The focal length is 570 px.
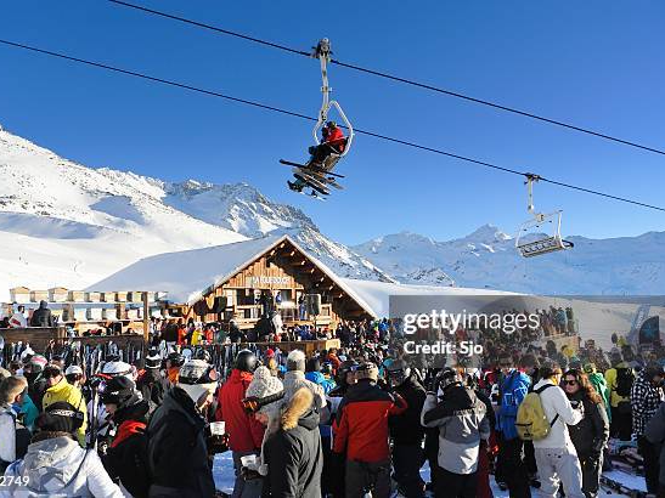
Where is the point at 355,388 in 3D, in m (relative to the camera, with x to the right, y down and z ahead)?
(0.22, 1.33, 5.43)

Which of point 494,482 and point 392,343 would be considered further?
point 392,343

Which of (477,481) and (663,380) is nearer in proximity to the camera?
(477,481)

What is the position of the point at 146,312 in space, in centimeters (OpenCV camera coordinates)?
(-462, 159, 1400)

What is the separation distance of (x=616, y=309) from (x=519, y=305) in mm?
2224

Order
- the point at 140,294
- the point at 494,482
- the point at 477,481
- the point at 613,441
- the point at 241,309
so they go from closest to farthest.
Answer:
the point at 477,481 < the point at 494,482 < the point at 613,441 < the point at 140,294 < the point at 241,309

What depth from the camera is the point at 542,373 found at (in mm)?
5837

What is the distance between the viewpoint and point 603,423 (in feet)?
19.7

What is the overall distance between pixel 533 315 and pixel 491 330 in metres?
0.85

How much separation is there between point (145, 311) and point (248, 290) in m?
5.84

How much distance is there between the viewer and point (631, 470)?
8007 mm

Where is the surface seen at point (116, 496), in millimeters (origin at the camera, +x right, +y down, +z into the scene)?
(-1200, 1372, 3123)

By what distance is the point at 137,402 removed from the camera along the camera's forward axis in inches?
163

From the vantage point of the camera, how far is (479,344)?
9.76 metres

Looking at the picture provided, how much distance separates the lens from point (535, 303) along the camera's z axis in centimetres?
1035

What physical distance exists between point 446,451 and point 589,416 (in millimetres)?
1781

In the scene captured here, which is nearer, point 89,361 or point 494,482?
point 494,482

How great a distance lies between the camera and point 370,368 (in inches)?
213

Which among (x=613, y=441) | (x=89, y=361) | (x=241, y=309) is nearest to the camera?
(x=613, y=441)

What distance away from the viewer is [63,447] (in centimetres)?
310

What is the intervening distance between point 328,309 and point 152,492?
1779 cm

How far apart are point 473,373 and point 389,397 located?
13.6 feet

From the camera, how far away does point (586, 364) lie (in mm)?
9130
